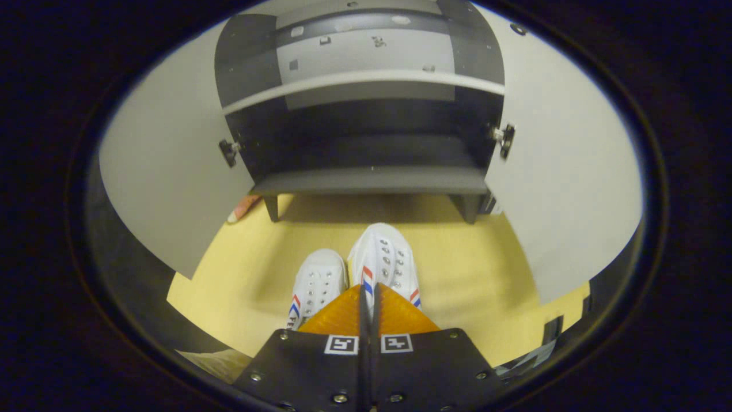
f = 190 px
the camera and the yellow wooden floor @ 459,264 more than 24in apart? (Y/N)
N
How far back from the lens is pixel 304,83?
19.7cm
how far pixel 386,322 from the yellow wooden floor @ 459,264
26.0cm
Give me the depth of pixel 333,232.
37.5cm
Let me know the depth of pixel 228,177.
25.8cm
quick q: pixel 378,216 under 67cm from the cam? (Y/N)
Y
